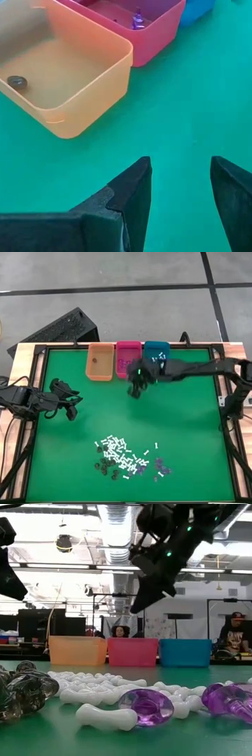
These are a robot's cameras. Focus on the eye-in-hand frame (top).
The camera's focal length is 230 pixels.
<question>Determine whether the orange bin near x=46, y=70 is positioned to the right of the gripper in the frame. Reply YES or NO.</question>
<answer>NO</answer>
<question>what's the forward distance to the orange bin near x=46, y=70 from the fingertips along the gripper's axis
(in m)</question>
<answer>0.230m along the approach axis.</answer>
